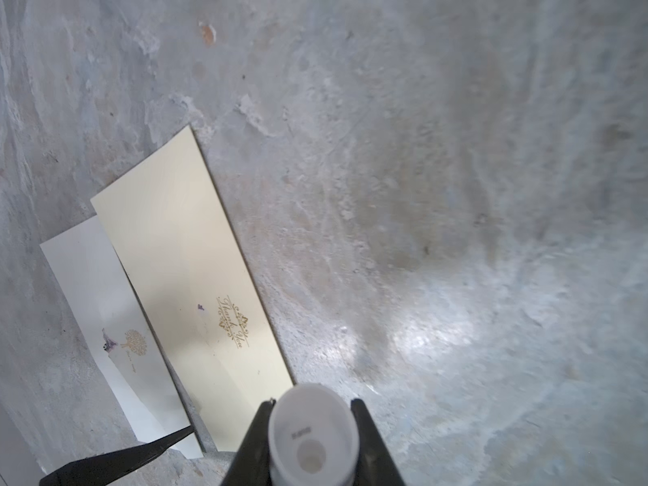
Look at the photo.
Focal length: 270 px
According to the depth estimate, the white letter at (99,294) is 9.2 inches from the camera.
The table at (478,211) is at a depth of 4.5 inches.
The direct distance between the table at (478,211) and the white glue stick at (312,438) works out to 3.9 inches.
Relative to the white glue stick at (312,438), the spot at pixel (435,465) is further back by 3.2 inches.
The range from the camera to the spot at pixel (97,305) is 9.5 inches.
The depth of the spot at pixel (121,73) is 6.4 inches.
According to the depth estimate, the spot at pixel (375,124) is 4.7 inches from the camera.
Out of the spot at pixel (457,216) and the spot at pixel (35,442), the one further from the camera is the spot at pixel (35,442).
